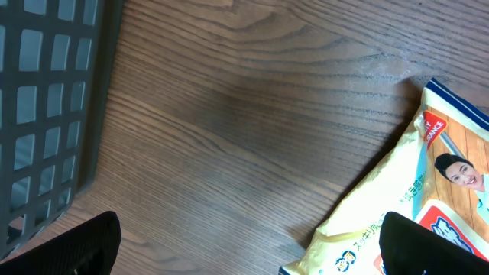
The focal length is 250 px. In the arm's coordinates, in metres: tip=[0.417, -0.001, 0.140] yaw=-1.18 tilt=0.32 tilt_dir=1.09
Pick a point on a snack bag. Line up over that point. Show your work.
Snack bag: at (426, 182)
Spot straight below the gripper: (276, 142)
Error right in the picture ≈ 0.114 m
Error up in the picture ≈ -0.015 m
Picture right, in the arm's axes = (cos(yaw), sin(yaw)) = (cos(-1.18), sin(-1.18)) = (0.381, -0.925)
Picture up, in the arm's axes = (-sin(yaw), cos(yaw)) = (0.925, 0.381)
Move = error right · picture right + error up · picture up = 0.114 · (0.381, -0.925) + (-0.015) · (0.925, 0.381) = (0.030, -0.111) m
Target = tip + move = (0.417, -0.001) + (0.030, -0.111) = (0.447, -0.112) m
Length of the move = √(0.030² + (-0.111)²) = 0.115 m
Lined up before moving (within 0.02 m)? 0.115 ≥ 0.02, so no
